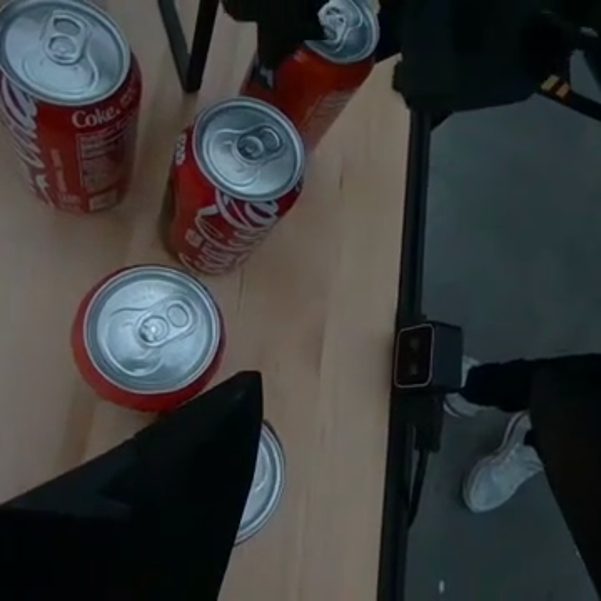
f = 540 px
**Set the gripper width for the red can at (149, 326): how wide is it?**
6.0cm

